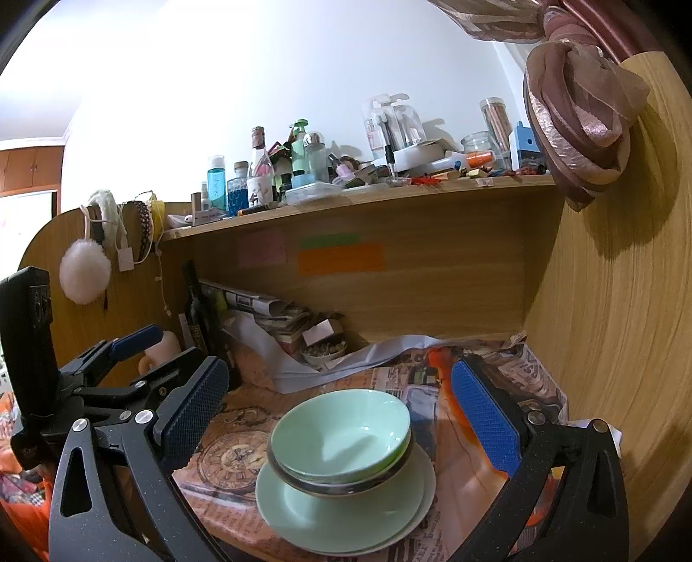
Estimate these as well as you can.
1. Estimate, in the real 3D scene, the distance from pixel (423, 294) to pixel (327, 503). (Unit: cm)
45.6 centimeters
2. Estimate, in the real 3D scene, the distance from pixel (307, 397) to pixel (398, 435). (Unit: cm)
27.2 centimeters
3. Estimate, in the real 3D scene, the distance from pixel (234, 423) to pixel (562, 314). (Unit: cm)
57.2 centimeters
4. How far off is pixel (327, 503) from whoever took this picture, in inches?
8.7 inches
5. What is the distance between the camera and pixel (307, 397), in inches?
18.7 inches
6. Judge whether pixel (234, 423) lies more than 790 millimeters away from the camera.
no
